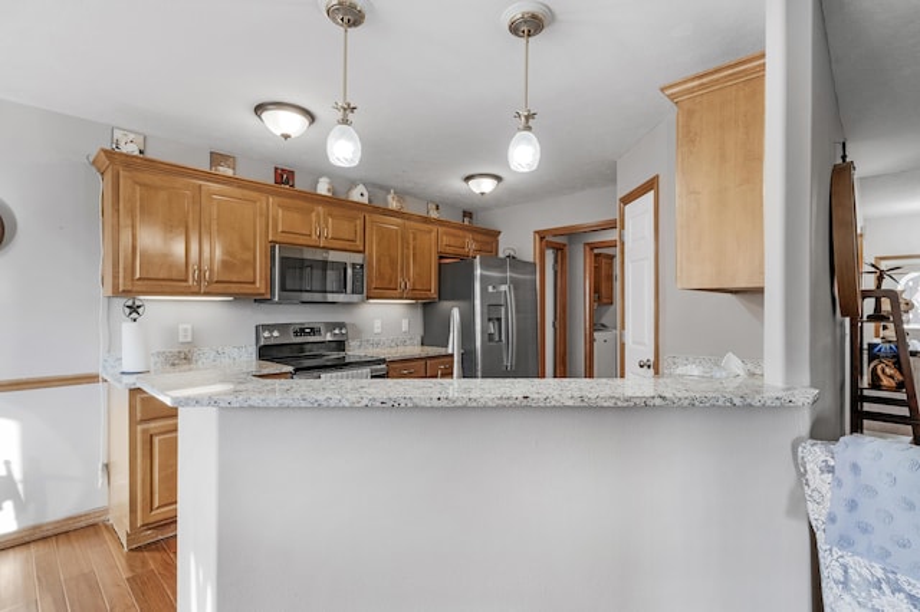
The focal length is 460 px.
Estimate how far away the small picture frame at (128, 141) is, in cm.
289.6
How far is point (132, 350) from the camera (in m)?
2.65
